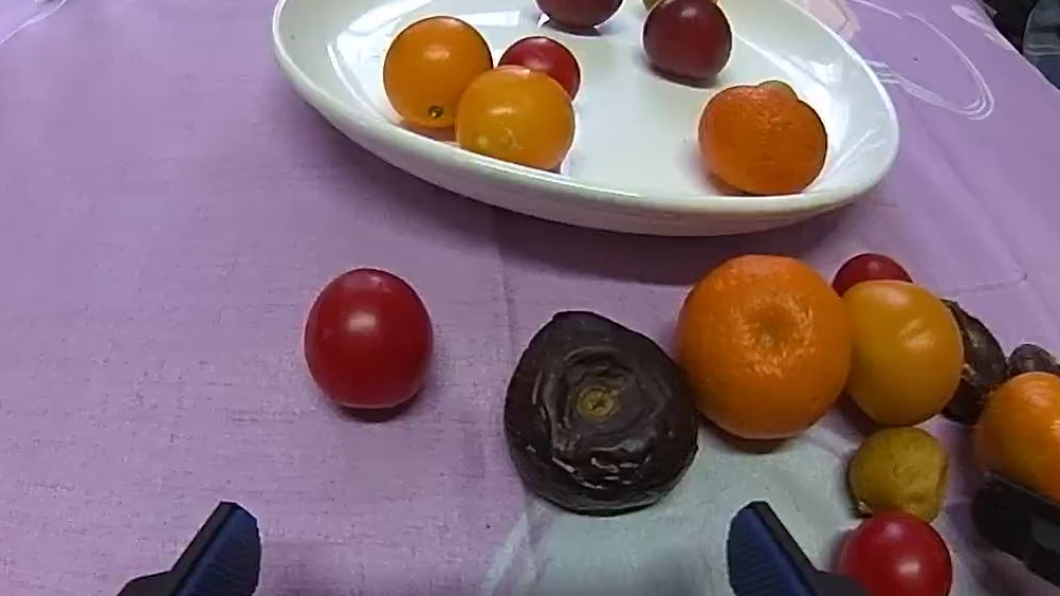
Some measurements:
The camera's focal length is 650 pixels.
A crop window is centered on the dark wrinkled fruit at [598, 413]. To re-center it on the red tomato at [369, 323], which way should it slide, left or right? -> left
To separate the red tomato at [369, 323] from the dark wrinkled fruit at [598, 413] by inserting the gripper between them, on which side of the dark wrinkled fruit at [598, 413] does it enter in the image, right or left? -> left
